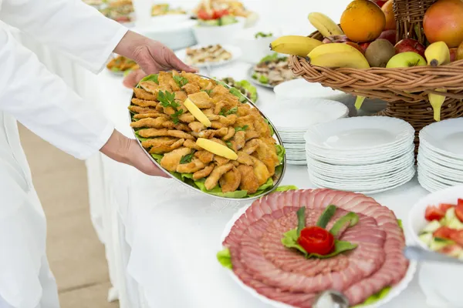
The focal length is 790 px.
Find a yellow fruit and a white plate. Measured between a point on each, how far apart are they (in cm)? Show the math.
Yellow fruit: at (295, 45), depth ≈ 172.8 cm
White plate: at (359, 133), depth ≈ 176.0 cm
Offset across the image ≈ 24.3 cm
Depth offset = 176.0 − 172.8 = 3.2 cm
Total distance = √(offset across the image² + depth offset²) = √(24.3² + 3.2²) = 24.5 cm
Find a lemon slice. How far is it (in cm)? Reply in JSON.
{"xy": [216, 148], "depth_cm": 160.0}
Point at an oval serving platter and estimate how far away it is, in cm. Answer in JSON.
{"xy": [245, 199], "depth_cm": 159.0}
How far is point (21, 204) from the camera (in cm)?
179.6
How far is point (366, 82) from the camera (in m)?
1.550
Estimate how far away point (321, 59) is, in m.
1.598
